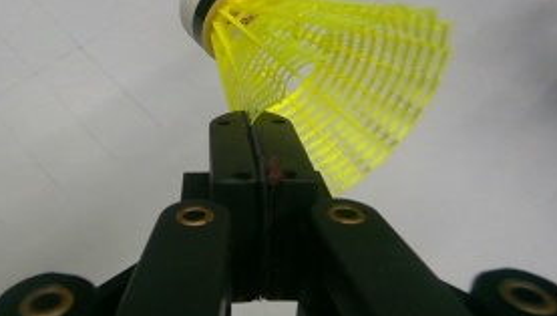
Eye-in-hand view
The estimated depth of the shuttlecock at (318, 71) from the camera is 12.5 centimetres.
The offset in depth of pixel (77, 53) relative to pixel (324, 119) is 11.4 centimetres.
The actual distance between pixel (151, 180) and the shuttlecock at (318, 71) is close to 12.6 centimetres.
Between pixel (338, 123) and pixel (151, 180), the one lying at greater depth is pixel (151, 180).
The nearer to the camera, of pixel (310, 133) and pixel (447, 67), is pixel (310, 133).
Relative to the camera, pixel (190, 67) sits at a depth of 25.6 centimetres.
Pixel (447, 67) and pixel (77, 53) sit about 23.2 centimetres from each other.
Taking depth into account, pixel (324, 119) and pixel (310, 133) are 0.6 centimetres apart.
